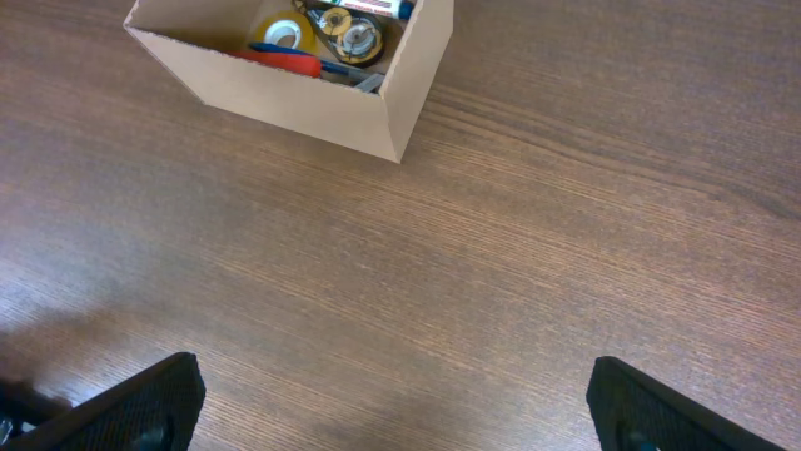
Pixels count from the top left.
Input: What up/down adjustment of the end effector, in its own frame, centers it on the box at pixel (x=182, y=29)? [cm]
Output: In the gripper's own frame, the vertical correction needed to align with the box at pixel (x=182, y=29) is 7.9 cm up.
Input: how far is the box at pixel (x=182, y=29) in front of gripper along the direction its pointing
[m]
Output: The box at pixel (x=182, y=29): 0.273 m.
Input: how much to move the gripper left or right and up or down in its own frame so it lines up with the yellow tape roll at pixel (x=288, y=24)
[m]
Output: Shift 0.099 m to the left and 0.083 m up.
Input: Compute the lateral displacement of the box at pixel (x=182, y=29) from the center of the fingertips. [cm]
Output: Probably 16.8 cm to the left.
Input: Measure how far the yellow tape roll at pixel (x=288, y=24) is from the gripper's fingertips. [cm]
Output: 35.2 cm, roughly.
